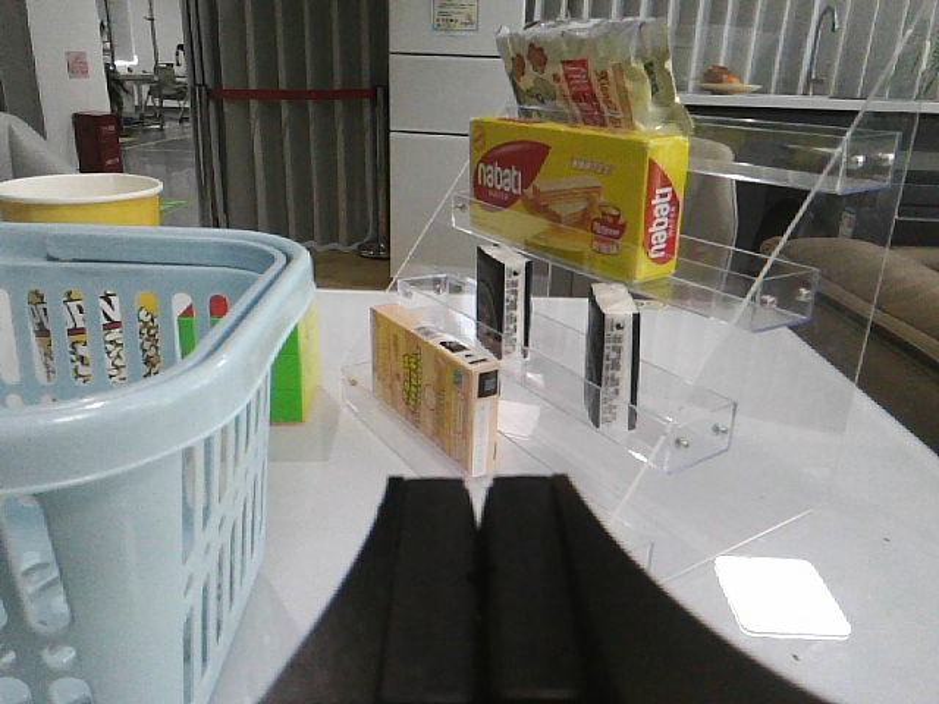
> Along its longest axis, how long is the black-and-pale tissue pack at [609, 357]?
approximately 3.2 in
